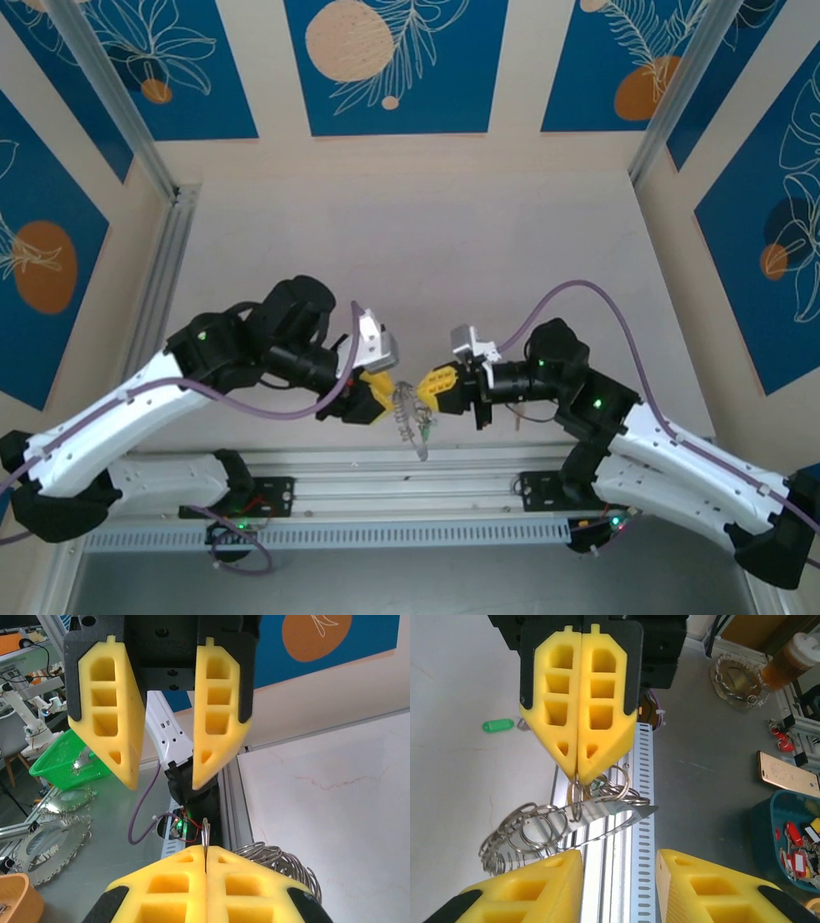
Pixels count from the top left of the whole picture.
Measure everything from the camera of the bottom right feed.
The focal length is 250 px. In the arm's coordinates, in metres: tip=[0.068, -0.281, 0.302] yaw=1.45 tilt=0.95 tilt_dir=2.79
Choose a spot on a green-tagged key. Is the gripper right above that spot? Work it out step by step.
Green-tagged key: at (497, 725)
Spot straight below the gripper: (557, 886)
Offset right in the picture ≈ -0.116 m
Offset up in the picture ≈ 0.235 m
Picture right, in the arm's axes = (cos(yaw), sin(yaw)) = (cos(1.45), sin(1.45)) = (0.121, 0.993)
Picture up, in the arm's axes = (-sin(yaw), cos(yaw)) = (-0.993, 0.121)
Move = offset right × picture right + offset up × picture up = -0.116 × (0.121, 0.993) + 0.235 × (-0.993, 0.121) = (-0.247, -0.087) m
Goal = tip + move = (0.068, -0.281) + (-0.247, -0.087) = (-0.179, -0.368) m
Distance to move = √((-0.247)² + (-0.087)²) = 0.262 m
Lined up (within 0.02 m)? 0.262 ≥ 0.02, so no
